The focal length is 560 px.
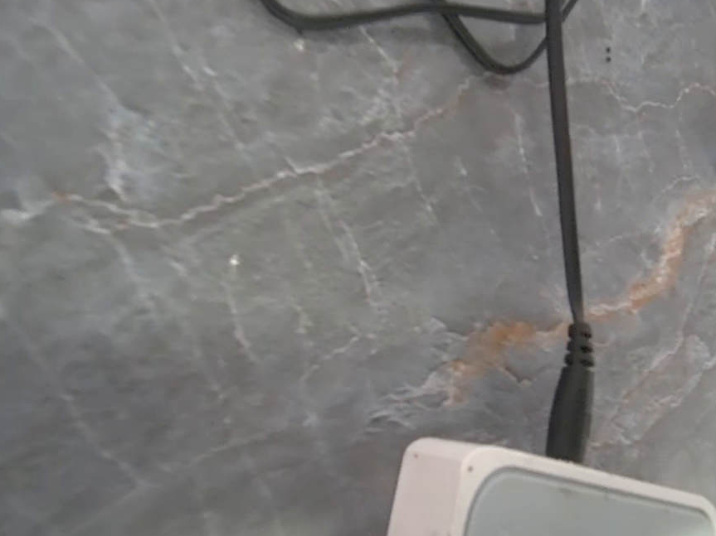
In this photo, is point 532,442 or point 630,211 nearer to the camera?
point 532,442

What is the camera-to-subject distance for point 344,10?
11.6 centimetres

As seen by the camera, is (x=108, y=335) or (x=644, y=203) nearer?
(x=108, y=335)

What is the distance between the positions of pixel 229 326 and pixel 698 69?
0.148 m

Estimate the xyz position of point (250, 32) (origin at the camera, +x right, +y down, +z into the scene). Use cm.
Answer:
(-1.7, -3.7, 10.8)

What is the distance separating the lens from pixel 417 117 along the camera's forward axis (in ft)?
0.387

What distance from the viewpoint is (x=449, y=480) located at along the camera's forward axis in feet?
0.275

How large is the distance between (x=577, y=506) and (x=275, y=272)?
6.4 centimetres

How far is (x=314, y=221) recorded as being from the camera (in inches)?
4.19

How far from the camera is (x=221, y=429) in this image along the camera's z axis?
94 mm

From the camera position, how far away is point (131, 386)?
91 millimetres

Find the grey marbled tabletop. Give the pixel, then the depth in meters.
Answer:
(5,288), 0.089 meters

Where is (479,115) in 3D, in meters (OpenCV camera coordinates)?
(0.027, -0.030, 0.124)

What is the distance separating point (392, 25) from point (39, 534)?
4.00 inches

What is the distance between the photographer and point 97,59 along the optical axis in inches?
3.90

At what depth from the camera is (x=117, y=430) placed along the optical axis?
3.53 inches

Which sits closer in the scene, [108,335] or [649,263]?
[108,335]
